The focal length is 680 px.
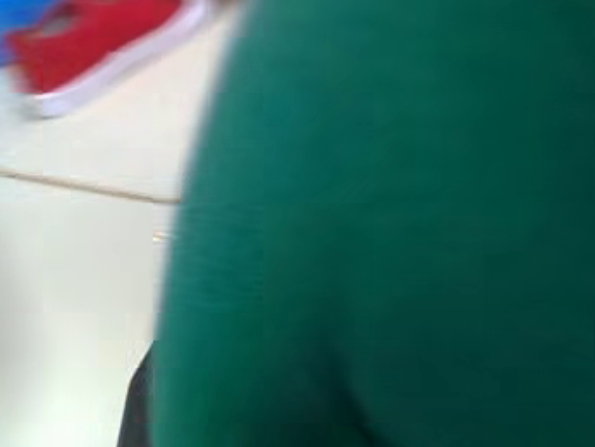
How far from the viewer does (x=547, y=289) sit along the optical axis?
0.193ft

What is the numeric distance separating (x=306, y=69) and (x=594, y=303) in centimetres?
3.2

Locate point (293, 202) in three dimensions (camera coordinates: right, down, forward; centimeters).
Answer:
(0.0, -0.2, 6.0)

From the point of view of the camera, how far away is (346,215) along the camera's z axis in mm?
60

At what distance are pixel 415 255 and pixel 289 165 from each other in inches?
0.53

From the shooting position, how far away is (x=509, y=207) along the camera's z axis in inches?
2.26

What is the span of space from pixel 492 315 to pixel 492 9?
0.084 feet

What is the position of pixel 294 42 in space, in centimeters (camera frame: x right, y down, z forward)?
(0.0, -1.7, 6.1)

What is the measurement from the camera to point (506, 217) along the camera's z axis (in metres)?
0.058

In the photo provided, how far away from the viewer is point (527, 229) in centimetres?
5.8

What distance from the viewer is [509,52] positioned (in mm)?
56

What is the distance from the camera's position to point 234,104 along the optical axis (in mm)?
63

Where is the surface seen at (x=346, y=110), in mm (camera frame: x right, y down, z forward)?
(4, -10, 60)

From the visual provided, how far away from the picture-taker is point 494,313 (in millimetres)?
60

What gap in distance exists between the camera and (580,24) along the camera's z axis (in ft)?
0.178
